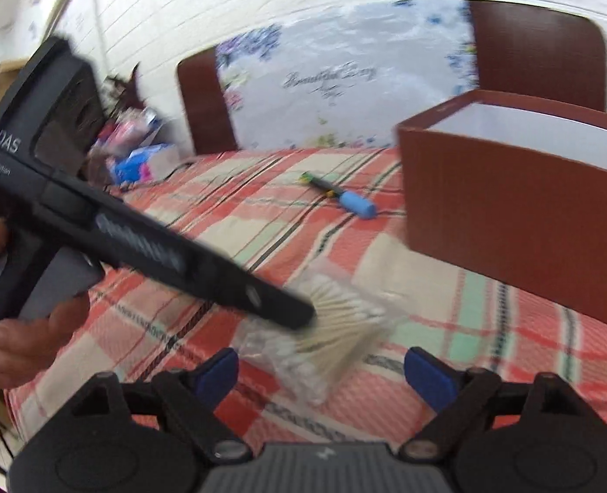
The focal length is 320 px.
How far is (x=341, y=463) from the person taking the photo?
0.048 meters

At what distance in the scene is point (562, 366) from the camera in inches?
4.92

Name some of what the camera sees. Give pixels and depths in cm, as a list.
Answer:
- floral cushion [344,78]: 47.8 cm
- tissue pack [148,163]: 59.3 cm

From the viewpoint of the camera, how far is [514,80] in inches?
13.52

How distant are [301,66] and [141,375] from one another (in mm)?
516

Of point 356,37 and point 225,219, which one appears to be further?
point 356,37

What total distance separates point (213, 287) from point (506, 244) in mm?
181

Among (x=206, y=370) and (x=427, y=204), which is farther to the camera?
(x=427, y=204)

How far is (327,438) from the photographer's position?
0.132 metres

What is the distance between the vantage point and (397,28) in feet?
1.284

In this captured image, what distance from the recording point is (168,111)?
754mm

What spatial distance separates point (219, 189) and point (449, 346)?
0.393 m

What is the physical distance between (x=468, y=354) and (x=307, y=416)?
9.2 centimetres

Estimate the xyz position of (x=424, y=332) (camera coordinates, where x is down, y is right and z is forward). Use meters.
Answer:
(0.049, 0.070, 0.174)

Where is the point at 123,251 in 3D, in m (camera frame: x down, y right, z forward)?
(0.001, -0.069, 0.110)

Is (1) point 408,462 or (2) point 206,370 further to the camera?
(2) point 206,370

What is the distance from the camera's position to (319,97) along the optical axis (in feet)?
1.698

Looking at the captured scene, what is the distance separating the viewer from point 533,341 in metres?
0.144
